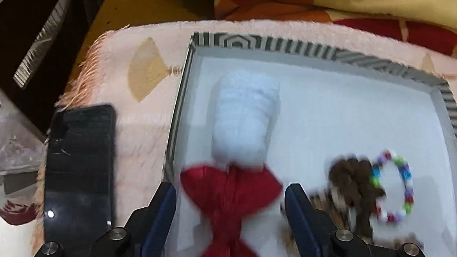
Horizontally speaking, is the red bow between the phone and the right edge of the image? yes
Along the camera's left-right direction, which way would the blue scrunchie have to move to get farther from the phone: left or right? right
